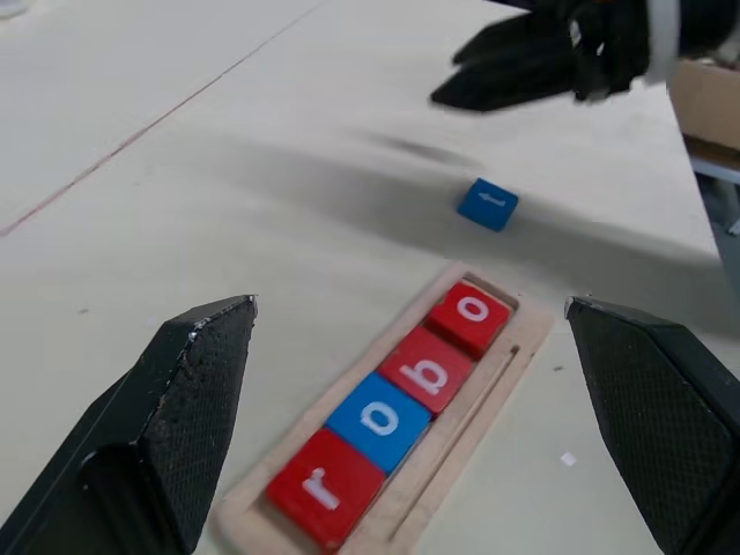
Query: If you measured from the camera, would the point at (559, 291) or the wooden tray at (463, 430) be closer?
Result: wooden tray at (463, 430)
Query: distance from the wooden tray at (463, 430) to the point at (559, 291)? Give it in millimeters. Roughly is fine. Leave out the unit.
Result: 104
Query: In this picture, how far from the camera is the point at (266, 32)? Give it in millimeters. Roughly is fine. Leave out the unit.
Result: 401
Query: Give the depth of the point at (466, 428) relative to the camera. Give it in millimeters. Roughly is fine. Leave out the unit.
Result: 184
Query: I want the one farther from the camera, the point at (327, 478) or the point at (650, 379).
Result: point at (327, 478)
